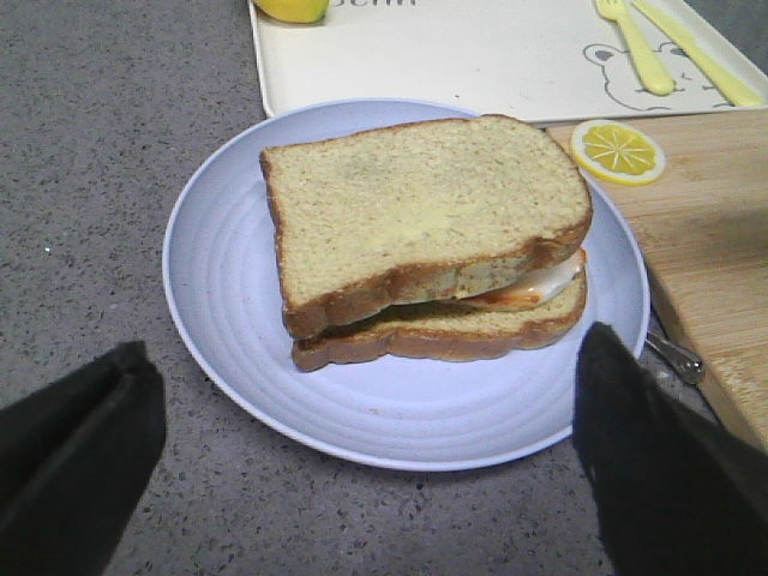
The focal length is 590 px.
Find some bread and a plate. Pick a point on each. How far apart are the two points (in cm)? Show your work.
Bread: pixel (436, 209), depth ~ 25.3 cm
Plate: pixel (388, 413), depth ~ 24.7 cm
Gap across the image ~ 8.9 cm
Depth gap = 25.3 - 24.7 = 0.6 cm
Straight-line distance = sqrt(gap across the image**2 + depth gap**2) = sqrt(8.9**2 + 0.6**2) = 8.9 cm
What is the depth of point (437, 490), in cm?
23.4
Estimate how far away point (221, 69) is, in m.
0.414
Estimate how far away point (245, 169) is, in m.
0.317
